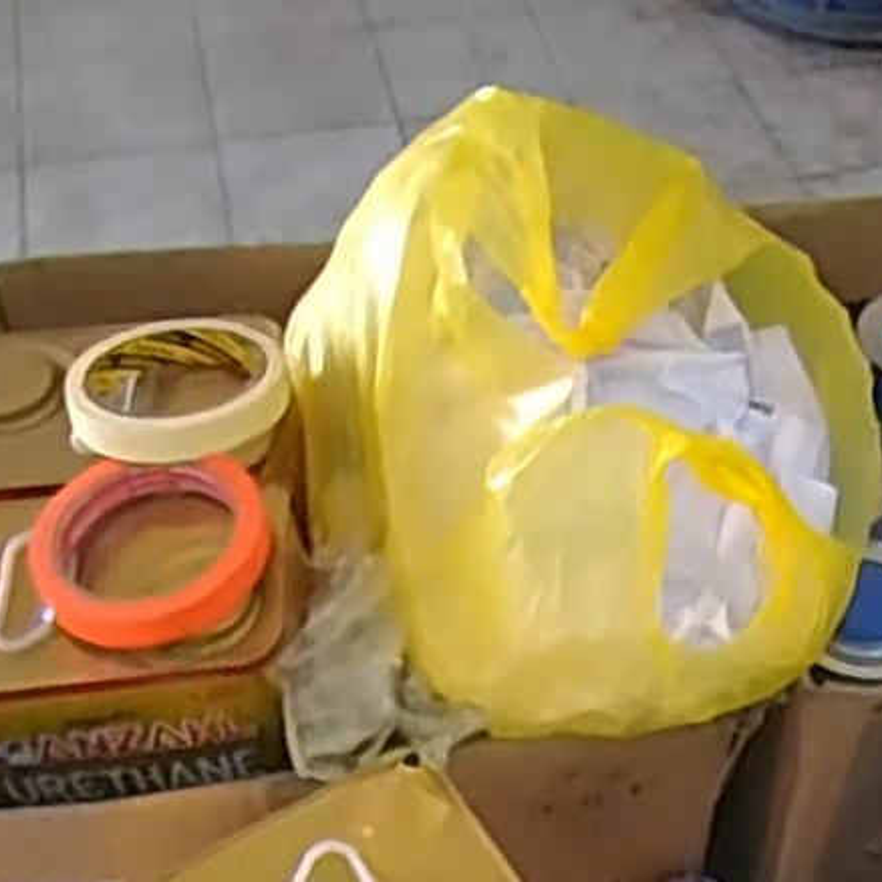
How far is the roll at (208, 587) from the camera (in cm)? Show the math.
Edges: (25, 550), (271, 550)
Actual span: about 10.8 cm
Apparent span = 271 - 25 = 246 px
Focal length: about 1510 px
Distance = focal length * actual span / apparent span = 1510 * 10.8 / 246 = 66.3 cm
